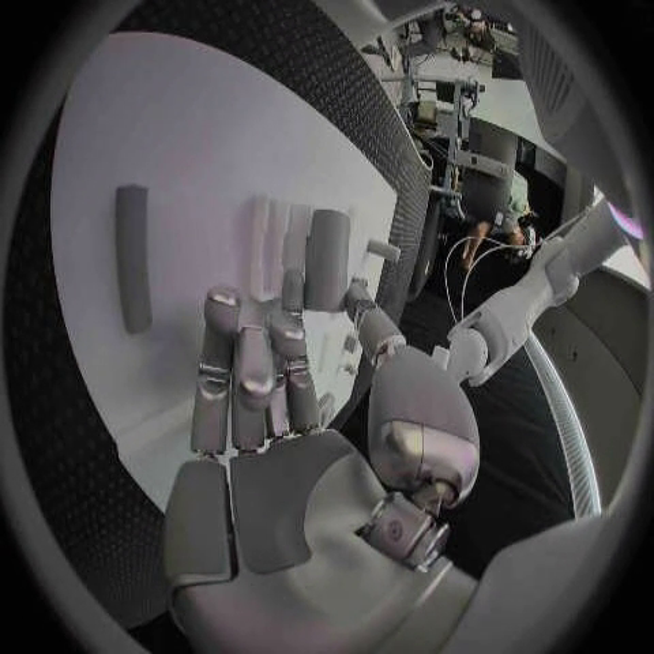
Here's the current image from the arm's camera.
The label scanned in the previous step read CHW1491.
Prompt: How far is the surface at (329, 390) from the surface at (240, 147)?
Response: About 28.5 cm, straight-line.

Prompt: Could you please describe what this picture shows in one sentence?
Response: A wide-angle view shows a jointed robotic hand reaching over a smooth work surface with a few objects on it, with another robot arm and a cluttered room in the background.

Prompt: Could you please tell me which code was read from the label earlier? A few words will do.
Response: The code was CHW1491.

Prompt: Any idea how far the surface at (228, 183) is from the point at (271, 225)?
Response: approx 3.4 cm

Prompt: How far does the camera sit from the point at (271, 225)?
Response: Depth: 10.6 cm.

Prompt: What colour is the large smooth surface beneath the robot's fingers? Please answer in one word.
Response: White

